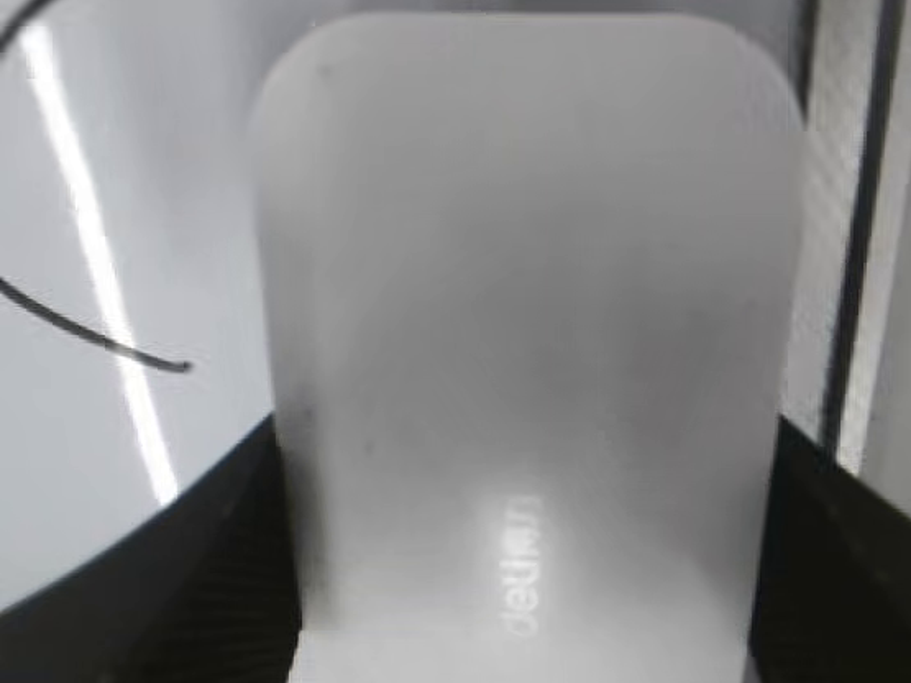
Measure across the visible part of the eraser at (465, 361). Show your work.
True size ≈ 6.1 cm
Endpoints: (273, 361), (782, 361)
Size in pixels = 782 - 273 = 509 px
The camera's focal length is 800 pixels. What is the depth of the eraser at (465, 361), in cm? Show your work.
Depth = focal length * true size / size in pixels = 800 * 6.1 / 509 = 9.6 cm
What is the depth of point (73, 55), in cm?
13.0
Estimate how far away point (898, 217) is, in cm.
14.1
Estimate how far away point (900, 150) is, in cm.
13.7
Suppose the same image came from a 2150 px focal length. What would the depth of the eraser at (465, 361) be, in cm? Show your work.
Depth = focal length * true size / size in pixels = 2150 * 6.1 / 509 = 25.8 cm
